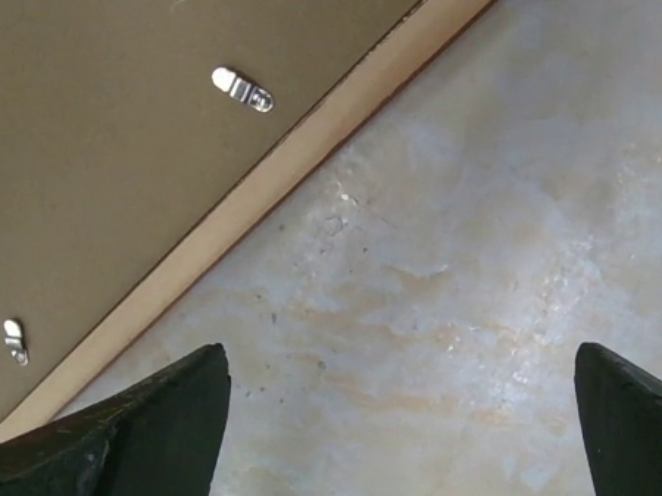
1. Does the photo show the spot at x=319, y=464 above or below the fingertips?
Below.
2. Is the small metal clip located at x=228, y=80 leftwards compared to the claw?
Yes
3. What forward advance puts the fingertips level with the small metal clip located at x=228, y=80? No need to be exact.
Roughly 5 in.
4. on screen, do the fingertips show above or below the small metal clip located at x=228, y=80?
Below.
